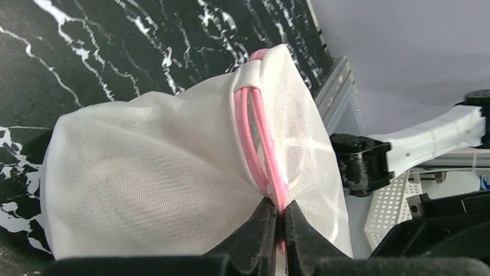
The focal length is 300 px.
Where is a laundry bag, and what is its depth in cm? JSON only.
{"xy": [166, 163], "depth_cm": 14.9}
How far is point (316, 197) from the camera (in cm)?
15.1
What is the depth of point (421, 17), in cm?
53.1
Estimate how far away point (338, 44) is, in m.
0.648
